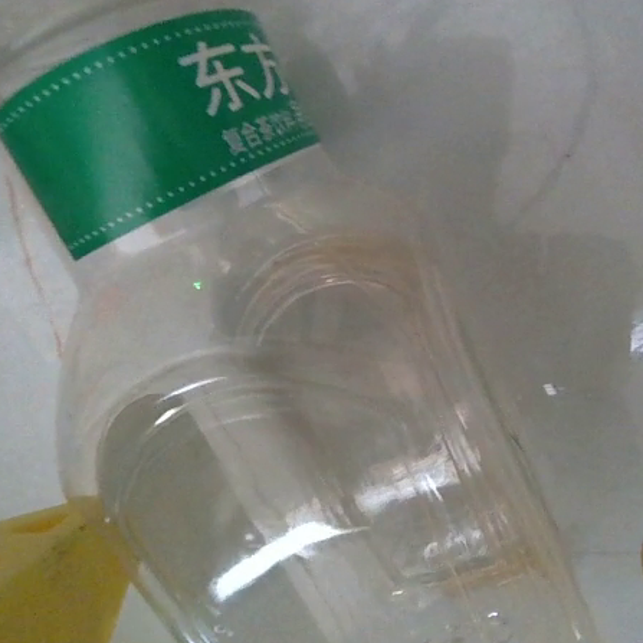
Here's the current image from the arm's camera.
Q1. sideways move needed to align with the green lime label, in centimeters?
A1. Something like 3.1 centimetres left.

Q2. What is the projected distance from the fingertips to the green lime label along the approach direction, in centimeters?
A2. 1.8 centimetres or so.

